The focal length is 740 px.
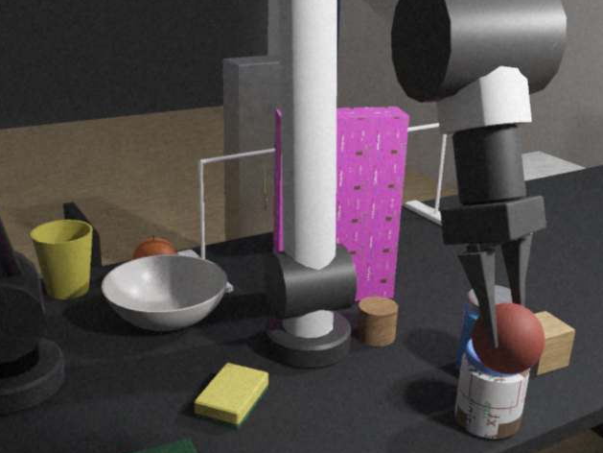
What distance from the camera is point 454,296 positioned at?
47.29 inches

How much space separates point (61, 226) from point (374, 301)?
1.688 feet

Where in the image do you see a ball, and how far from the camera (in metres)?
(511, 340), 0.563 metres

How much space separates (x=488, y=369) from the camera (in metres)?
0.838

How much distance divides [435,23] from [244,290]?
28.79 inches

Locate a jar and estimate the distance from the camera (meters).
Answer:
(489,398), 0.847 meters

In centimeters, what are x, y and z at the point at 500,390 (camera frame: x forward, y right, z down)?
(84.0, 22.7, 18.6)

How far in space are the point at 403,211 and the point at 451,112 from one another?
3.213 ft

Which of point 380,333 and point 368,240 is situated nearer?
point 380,333

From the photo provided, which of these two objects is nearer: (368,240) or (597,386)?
(597,386)

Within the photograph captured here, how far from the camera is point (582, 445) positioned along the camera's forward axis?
222.7 centimetres

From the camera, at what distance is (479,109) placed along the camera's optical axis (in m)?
0.549

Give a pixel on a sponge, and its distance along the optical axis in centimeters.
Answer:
(231, 395), 89.6 centimeters

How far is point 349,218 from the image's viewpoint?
1115 millimetres

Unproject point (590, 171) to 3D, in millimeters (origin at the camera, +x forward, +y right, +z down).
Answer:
(1820, 712, -136)

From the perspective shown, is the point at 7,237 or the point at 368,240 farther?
the point at 368,240

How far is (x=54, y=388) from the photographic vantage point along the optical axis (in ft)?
3.025

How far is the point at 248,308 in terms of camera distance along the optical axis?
1.144 meters

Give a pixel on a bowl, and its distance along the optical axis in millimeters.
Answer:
(165, 291), 1161 millimeters

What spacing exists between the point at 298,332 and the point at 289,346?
0.026 m

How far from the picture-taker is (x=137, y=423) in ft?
2.891
